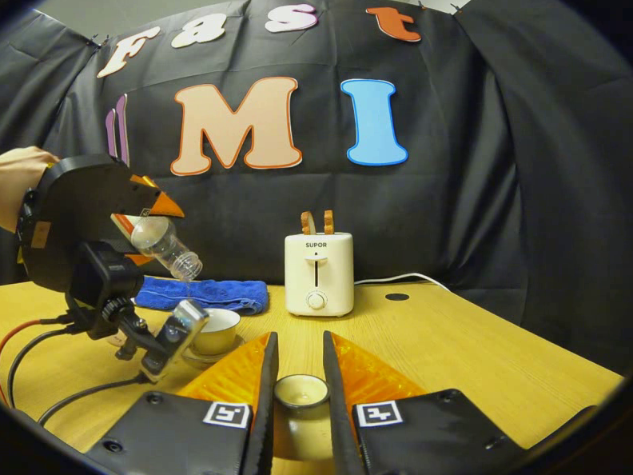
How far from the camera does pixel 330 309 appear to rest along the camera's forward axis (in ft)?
1.462

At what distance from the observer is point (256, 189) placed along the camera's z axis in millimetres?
659

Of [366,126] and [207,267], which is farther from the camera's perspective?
[207,267]

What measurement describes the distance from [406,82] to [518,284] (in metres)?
0.773

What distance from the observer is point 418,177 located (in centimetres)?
62.7

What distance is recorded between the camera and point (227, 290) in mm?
541

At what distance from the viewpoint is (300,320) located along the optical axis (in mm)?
451

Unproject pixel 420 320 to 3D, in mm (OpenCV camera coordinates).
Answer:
(188, 169, 410)

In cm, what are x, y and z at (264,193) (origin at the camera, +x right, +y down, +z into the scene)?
(-14.0, -13.2, 66.2)

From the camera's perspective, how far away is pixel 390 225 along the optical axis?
25.63 inches

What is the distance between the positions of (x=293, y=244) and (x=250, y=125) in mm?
427

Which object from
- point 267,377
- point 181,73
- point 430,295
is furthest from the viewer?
point 181,73

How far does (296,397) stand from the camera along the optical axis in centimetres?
9.1

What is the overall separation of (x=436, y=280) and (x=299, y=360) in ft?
1.707

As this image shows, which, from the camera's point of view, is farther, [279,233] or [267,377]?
[279,233]

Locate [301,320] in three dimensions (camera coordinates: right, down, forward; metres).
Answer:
(-0.026, 0.175, 0.451)

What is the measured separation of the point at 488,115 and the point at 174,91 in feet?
3.318

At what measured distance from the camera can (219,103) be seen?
0.613m

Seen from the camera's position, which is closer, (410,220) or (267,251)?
(410,220)

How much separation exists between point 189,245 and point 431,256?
703 mm

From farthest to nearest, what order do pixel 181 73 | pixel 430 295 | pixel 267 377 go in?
pixel 181 73, pixel 430 295, pixel 267 377

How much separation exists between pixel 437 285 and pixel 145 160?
0.956m

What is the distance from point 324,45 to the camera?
0.612 meters
